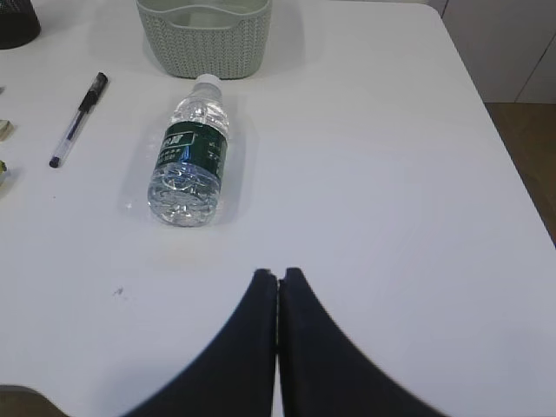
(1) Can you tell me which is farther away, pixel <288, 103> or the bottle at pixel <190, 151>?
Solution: Pixel <288, 103>
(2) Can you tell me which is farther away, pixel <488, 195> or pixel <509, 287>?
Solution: Pixel <488, 195>
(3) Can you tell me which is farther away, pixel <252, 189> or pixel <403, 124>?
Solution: Pixel <403, 124>
